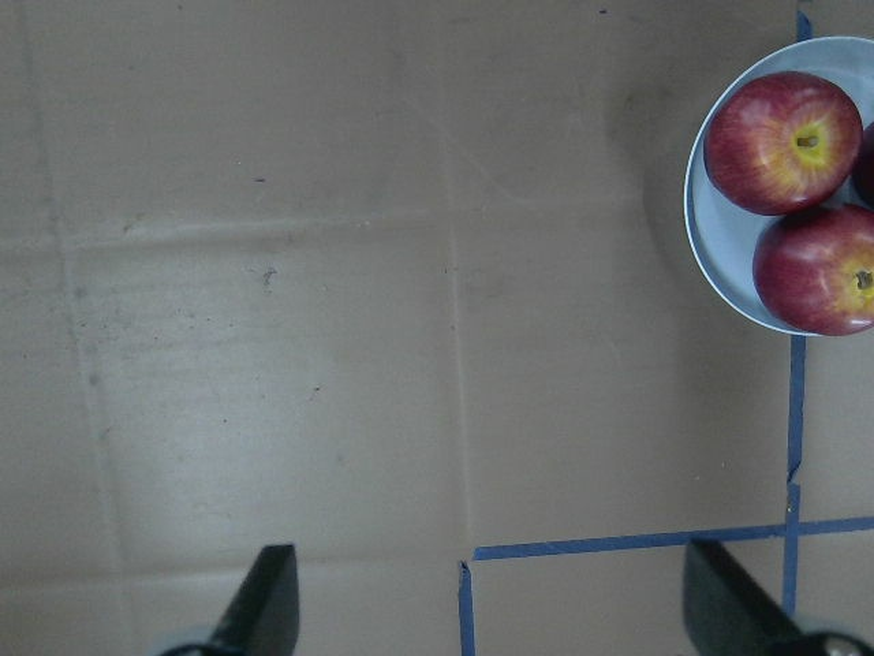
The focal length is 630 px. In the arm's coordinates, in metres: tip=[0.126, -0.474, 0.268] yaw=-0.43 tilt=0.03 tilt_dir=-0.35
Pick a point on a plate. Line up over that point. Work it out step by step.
Plate: at (724, 231)
Going straight down, the gripper lands at: (450, 374)
Error right in the picture ≈ 0.177 m
Error up in the picture ≈ 0.091 m
Picture right, in the arm's axes = (cos(yaw), sin(yaw)) = (cos(-0.43), sin(-0.43)) = (0.909, -0.417)
Picture up, in the arm's axes = (-sin(yaw), cos(yaw)) = (0.417, 0.909)
Move = error right × picture right + error up × picture up = 0.177 × (0.909, -0.417) + 0.091 × (0.417, 0.909) = (0.199, 0.009) m
New position = tip + move = (0.126, -0.474) + (0.199, 0.009) = (0.325, -0.465) m
Length of the move = √(0.199² + 0.009²) = 0.199 m
Lined up before the move (within 0.02 m)? 0.199 ≥ 0.02, so no
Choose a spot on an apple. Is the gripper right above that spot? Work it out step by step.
Apple: at (781, 142)
Going straight down, the gripper lands at: (450, 374)
Error right in the picture ≈ 0.178 m
Error up in the picture ≈ 0.135 m
Picture right, in the arm's axes = (cos(yaw), sin(yaw)) = (cos(-0.43), sin(-0.43)) = (0.909, -0.417)
Picture up, in the arm's axes = (-sin(yaw), cos(yaw)) = (0.417, 0.909)
Move = error right × picture right + error up × picture up = 0.178 × (0.909, -0.417) + 0.135 × (0.417, 0.909) = (0.218, 0.048) m
New position = tip + move = (0.126, -0.474) + (0.218, 0.048) = (0.344, -0.426) m
Length of the move = √(0.218² + 0.048²) = 0.223 m
Lined up (within 0.02 m)? 0.223 ≥ 0.02, so no
